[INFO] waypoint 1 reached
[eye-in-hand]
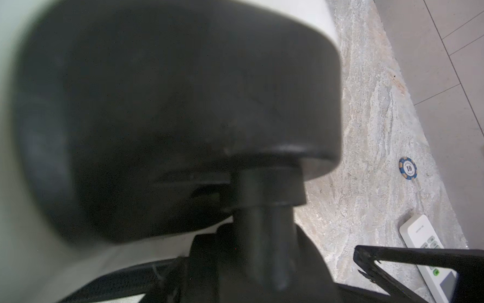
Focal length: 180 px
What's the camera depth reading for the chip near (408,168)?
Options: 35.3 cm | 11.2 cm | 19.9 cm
35.3 cm
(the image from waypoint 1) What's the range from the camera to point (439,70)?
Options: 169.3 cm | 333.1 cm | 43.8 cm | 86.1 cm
43.8 cm
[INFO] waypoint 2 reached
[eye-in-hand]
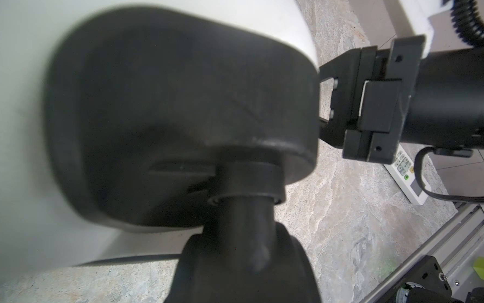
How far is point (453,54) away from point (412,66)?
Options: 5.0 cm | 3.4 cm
3.4 cm
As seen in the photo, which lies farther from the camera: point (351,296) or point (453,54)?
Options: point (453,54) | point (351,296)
point (351,296)
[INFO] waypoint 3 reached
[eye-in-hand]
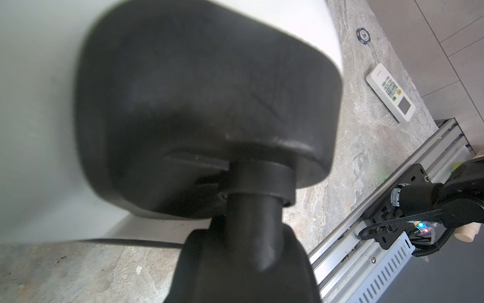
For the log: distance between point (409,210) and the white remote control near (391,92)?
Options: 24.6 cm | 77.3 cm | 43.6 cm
24.6 cm
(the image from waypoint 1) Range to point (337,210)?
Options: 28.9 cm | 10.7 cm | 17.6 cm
28.9 cm
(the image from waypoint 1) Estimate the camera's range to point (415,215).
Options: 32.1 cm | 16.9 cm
32.1 cm
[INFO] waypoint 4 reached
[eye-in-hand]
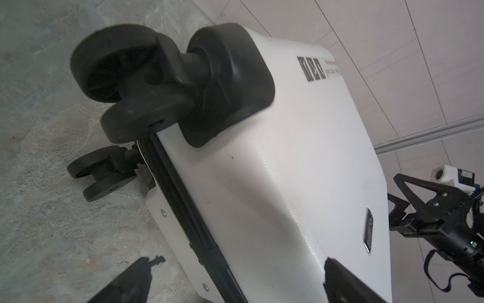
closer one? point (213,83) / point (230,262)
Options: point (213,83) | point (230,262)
point (213,83)
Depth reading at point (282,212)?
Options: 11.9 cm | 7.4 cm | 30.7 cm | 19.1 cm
11.9 cm
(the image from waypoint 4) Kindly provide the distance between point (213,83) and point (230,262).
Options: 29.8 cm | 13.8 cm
13.8 cm
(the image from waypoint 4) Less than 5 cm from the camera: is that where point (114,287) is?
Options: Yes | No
No
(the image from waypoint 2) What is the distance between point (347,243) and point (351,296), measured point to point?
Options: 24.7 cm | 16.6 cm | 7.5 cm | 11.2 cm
7.5 cm
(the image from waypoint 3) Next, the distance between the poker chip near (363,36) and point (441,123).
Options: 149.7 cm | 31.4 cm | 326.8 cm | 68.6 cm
31.4 cm
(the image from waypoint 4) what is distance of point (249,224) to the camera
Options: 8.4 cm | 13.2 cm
13.2 cm
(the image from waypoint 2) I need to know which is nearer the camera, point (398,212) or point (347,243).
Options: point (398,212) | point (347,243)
point (347,243)
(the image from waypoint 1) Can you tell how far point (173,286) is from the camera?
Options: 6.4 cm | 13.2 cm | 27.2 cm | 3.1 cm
6.4 cm
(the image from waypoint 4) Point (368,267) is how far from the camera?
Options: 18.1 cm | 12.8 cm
18.1 cm
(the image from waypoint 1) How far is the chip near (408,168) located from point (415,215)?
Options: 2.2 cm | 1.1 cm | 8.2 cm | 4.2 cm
8.2 cm
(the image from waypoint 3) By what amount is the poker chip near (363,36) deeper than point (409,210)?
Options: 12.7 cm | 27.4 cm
12.7 cm
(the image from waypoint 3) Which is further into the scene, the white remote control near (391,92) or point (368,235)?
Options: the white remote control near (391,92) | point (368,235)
the white remote control near (391,92)
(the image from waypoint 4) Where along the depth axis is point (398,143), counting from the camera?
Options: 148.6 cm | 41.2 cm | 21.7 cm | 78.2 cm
78.2 cm
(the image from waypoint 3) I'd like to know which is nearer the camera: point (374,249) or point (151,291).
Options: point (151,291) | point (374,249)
point (151,291)
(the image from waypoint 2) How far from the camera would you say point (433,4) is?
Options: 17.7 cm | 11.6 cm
11.6 cm
